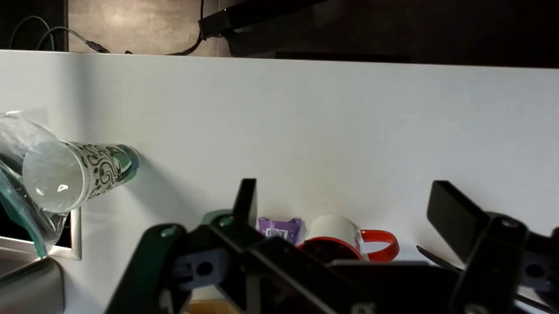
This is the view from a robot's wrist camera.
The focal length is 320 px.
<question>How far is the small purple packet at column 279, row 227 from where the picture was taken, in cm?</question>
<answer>44.0</answer>
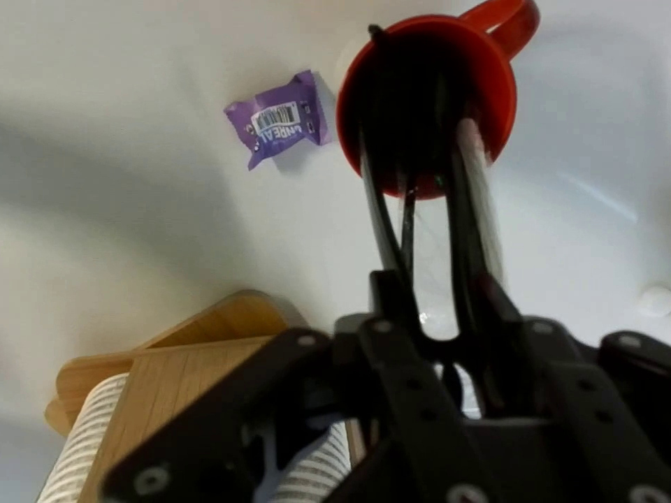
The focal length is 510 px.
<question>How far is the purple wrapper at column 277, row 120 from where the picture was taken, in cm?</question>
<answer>32.8</answer>
